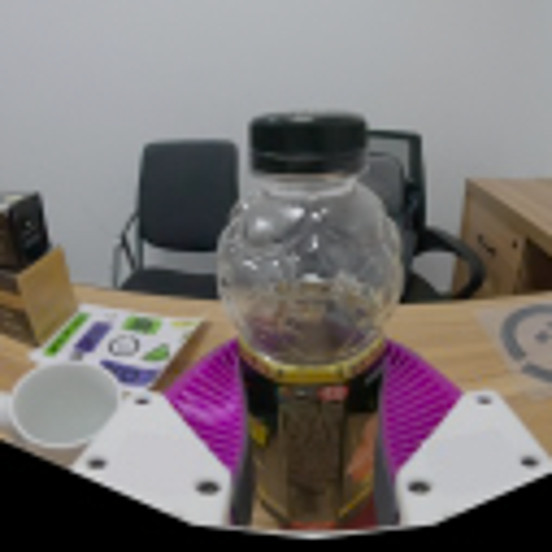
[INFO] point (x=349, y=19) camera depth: 1.219m
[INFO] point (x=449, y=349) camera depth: 0.395m
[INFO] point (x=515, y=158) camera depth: 1.411m
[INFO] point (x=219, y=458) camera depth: 0.083m
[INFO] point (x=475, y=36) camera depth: 1.189m
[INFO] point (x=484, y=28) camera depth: 1.164m
